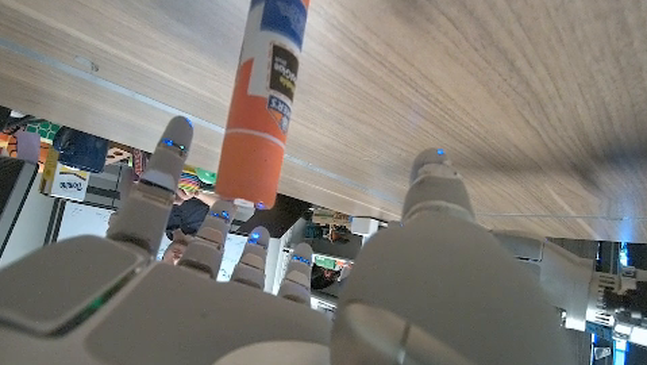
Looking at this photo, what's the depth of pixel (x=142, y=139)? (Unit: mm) Depth: 495 millimetres.
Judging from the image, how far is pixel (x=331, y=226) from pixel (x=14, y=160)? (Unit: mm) Somewhere around 1669 millimetres.
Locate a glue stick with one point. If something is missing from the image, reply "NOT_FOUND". (x=265, y=77)
